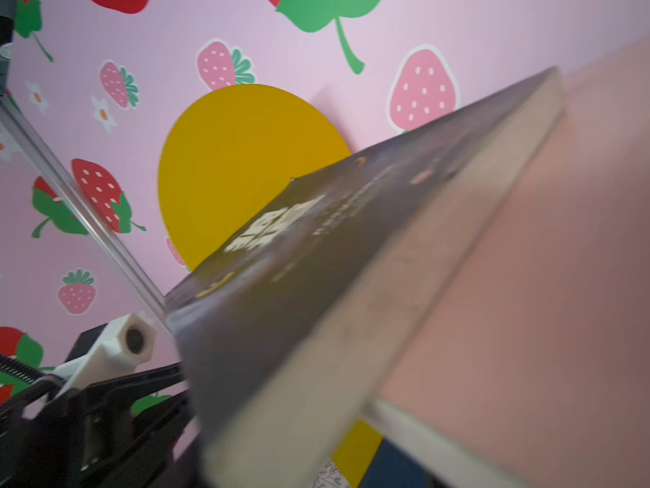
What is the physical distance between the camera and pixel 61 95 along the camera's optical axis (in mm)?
563

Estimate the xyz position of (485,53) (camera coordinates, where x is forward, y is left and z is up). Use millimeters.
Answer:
(226, -139, 154)

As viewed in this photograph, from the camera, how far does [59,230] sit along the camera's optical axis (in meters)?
0.675

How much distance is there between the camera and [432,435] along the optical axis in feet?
0.132

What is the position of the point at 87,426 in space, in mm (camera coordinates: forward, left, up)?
(149, 122, -88)

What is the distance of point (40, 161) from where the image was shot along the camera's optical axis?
2.193 feet

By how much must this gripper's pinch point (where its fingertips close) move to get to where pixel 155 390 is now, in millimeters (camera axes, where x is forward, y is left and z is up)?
(76, 105, -34)

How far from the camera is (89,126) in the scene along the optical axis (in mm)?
569

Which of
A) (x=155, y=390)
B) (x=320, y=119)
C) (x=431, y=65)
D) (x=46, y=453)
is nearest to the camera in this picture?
(x=46, y=453)

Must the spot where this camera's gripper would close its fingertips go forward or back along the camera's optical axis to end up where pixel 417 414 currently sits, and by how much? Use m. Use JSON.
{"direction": "back", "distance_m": 0.053}

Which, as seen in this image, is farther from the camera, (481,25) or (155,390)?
(481,25)

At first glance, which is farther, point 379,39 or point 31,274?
point 31,274

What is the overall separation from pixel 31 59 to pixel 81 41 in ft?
0.626

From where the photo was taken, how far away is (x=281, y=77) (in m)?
0.325

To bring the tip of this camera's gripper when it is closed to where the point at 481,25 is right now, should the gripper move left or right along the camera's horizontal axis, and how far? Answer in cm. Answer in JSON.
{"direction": "right", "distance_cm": 12.8}

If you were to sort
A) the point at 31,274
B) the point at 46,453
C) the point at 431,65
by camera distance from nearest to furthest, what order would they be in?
1. the point at 46,453
2. the point at 431,65
3. the point at 31,274

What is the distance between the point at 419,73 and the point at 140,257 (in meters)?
0.752

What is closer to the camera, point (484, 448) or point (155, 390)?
point (484, 448)

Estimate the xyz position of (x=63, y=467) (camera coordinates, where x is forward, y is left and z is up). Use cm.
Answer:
(13.6, 12.2, -9.8)

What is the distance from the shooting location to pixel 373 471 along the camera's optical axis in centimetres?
27.9

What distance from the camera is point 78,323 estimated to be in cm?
65.6

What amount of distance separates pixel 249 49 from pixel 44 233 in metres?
0.669

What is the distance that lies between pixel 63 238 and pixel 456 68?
86.7cm

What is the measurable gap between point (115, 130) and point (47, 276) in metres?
0.362

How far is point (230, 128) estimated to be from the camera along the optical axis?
24.9 cm

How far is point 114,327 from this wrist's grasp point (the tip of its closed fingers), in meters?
0.209

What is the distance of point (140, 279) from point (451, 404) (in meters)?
0.866
